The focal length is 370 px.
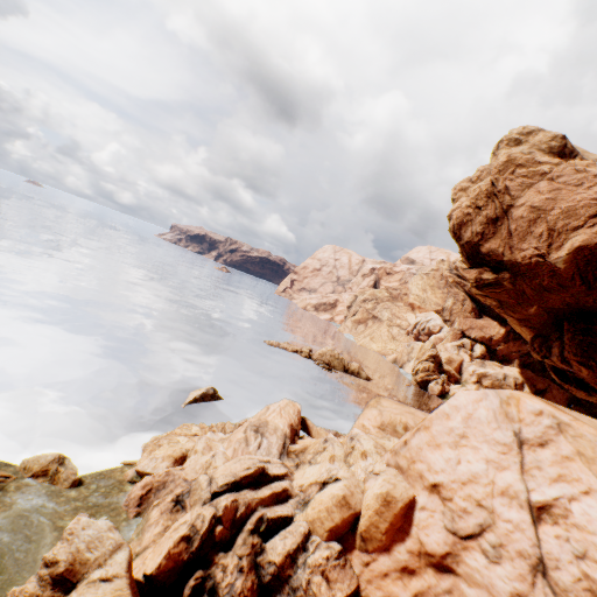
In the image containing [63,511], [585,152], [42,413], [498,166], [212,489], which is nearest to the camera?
[212,489]

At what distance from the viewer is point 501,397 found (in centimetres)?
1225

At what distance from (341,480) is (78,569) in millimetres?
7822

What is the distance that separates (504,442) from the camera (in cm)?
1162

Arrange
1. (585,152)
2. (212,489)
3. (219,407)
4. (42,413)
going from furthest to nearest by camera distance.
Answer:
(585,152), (219,407), (42,413), (212,489)

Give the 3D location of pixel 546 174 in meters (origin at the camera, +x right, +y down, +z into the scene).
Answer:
(25.16, -12.64, 36.26)

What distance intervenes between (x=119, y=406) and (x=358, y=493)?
1787cm

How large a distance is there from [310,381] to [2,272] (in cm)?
3760

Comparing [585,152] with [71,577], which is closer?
[71,577]

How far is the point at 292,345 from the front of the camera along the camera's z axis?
59.3 metres

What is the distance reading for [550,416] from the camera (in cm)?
1138

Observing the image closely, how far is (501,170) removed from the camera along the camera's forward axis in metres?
38.7

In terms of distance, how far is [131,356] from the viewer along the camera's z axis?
110ft

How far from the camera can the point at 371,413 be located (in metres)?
17.0

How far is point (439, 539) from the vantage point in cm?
1171

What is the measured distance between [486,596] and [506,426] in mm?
4470

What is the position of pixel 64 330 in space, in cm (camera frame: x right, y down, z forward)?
(-2031, 266, 3339)

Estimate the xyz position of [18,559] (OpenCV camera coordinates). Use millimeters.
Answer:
(-8533, 7884, 12324)

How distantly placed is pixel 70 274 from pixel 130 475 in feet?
149

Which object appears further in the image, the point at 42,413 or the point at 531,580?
the point at 42,413

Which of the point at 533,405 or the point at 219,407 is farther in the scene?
the point at 219,407

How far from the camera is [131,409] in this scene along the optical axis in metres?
24.9

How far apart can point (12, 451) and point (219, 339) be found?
31.9m
